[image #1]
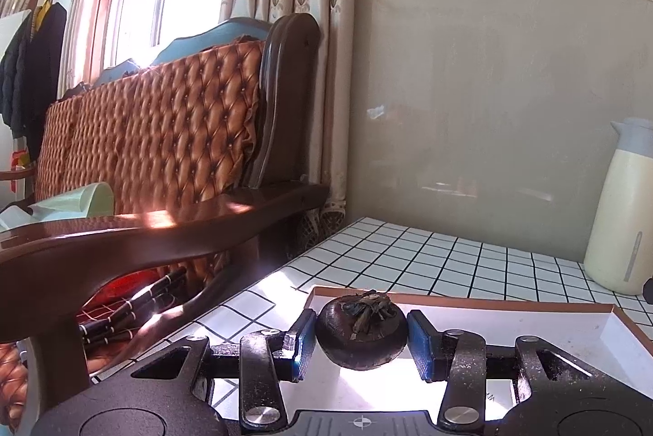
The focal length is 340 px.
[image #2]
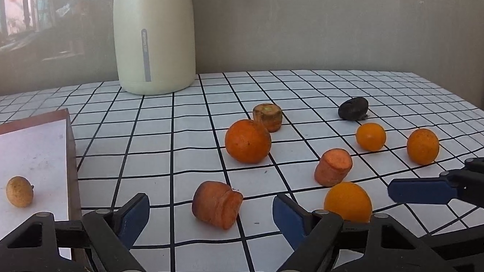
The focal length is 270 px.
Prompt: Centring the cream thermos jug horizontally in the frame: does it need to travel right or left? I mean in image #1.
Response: left

